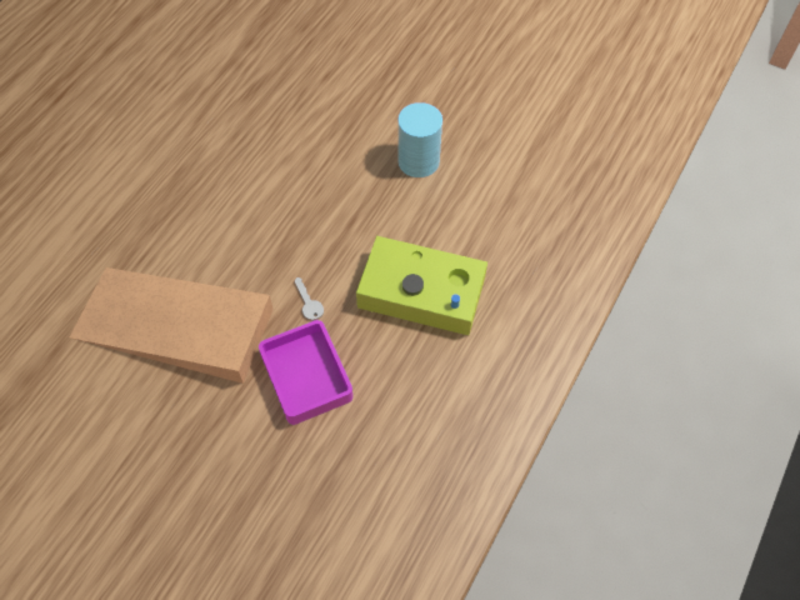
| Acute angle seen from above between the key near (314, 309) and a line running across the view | 55° |
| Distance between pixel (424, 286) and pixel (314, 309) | 103 mm |
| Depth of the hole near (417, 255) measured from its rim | 4 mm |
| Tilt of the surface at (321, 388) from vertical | 90° |
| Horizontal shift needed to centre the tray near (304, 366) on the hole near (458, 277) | 158 mm |
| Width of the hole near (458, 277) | 19 mm |
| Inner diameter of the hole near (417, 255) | 10 mm |
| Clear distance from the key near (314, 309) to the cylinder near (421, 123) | 158 mm |
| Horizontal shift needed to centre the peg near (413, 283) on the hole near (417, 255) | 33 mm |
